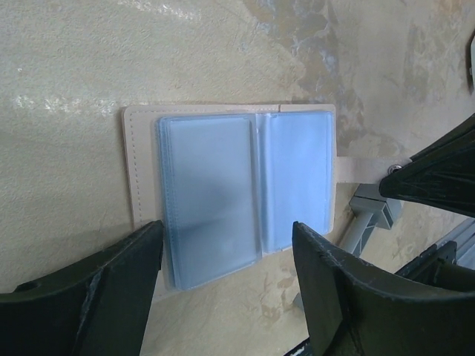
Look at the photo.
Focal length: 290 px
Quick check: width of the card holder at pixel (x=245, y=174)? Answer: Probably around 3.7 inches.
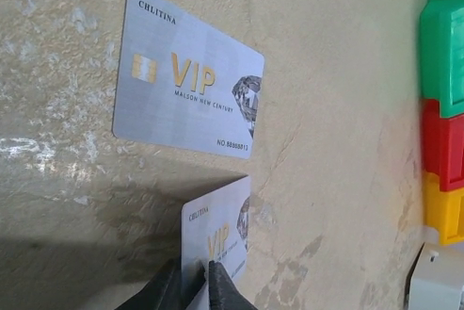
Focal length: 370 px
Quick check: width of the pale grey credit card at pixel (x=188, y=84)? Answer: Probably around 2.1 inches.
